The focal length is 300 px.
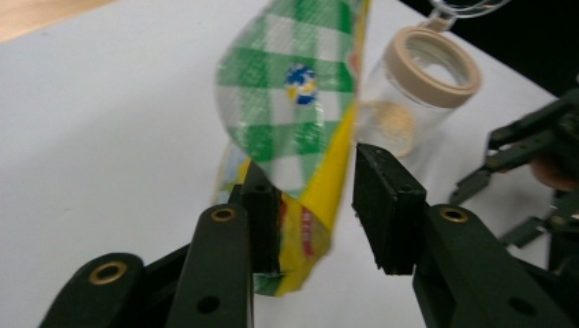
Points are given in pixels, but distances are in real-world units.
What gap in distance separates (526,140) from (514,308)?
22.8cm

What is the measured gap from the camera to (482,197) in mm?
305

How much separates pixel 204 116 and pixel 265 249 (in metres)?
0.210

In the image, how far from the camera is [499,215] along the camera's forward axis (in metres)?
0.299

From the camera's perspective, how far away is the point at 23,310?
168mm

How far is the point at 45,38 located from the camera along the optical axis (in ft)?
0.873

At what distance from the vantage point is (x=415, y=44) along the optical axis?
259mm

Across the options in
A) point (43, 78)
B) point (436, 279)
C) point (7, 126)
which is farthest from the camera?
point (43, 78)

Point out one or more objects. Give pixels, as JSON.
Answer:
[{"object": "pouch", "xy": [301, 129]}]

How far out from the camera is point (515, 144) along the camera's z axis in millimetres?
227

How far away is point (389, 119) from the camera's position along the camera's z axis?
10.32 inches

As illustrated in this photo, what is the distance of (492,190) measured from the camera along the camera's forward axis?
0.313 metres

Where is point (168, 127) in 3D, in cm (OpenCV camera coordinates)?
(-10.3, -3.1, 25.2)

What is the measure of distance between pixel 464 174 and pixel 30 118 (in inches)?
15.70

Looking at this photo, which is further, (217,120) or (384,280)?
(217,120)

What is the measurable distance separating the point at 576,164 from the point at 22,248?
38.0 cm

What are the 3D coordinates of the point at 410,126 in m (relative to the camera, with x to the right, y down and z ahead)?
(0.106, -0.033, 0.259)

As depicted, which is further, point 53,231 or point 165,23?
point 165,23
